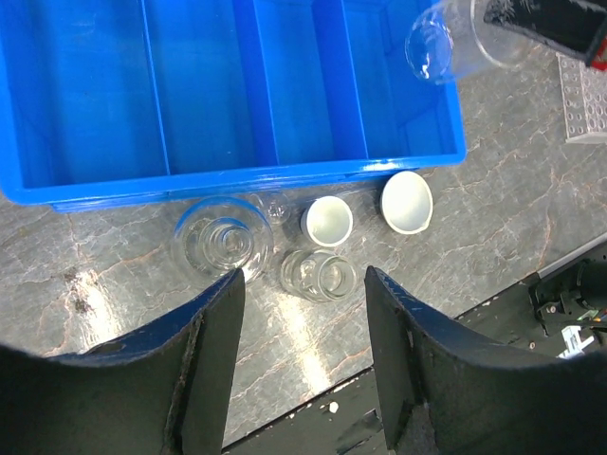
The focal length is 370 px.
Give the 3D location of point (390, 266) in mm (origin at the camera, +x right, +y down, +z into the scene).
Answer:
(87, 40, 398)

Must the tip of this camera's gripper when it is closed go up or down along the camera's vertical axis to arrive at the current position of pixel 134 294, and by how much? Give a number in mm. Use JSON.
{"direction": "down", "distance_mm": 35}

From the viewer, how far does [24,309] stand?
0.28 m

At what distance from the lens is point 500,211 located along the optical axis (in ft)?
1.52

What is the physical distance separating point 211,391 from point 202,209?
203mm

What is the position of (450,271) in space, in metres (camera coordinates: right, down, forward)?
(0.164, 0.049, 0.428)

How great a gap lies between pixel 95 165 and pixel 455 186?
37.4 cm

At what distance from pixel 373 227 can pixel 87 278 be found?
26.6 cm

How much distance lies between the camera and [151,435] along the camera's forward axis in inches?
2.59

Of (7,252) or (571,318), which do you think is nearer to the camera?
(7,252)

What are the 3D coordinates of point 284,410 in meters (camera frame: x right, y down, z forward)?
(-0.023, 0.169, 0.344)

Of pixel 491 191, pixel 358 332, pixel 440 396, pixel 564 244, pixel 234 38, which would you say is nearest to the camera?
pixel 440 396

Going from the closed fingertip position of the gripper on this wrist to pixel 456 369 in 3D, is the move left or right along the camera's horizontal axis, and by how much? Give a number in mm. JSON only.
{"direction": "right", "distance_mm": 24}

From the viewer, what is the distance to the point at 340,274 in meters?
0.32

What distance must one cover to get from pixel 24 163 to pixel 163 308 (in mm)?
150

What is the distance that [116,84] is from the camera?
30.7 centimetres

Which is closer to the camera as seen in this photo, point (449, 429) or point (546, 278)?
point (449, 429)

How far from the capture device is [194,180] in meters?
0.24

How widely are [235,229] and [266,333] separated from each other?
11.8cm

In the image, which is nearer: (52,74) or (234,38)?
(52,74)

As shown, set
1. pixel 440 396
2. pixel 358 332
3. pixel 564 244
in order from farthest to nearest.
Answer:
pixel 564 244
pixel 358 332
pixel 440 396

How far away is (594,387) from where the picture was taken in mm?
34

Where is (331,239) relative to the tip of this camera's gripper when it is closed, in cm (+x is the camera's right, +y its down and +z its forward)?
(2.2, -0.9, 19.1)

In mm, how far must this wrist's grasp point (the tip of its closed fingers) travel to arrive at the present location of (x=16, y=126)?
195

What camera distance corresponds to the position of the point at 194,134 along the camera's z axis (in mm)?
326

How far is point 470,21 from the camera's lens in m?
0.25

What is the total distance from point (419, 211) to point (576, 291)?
275 millimetres
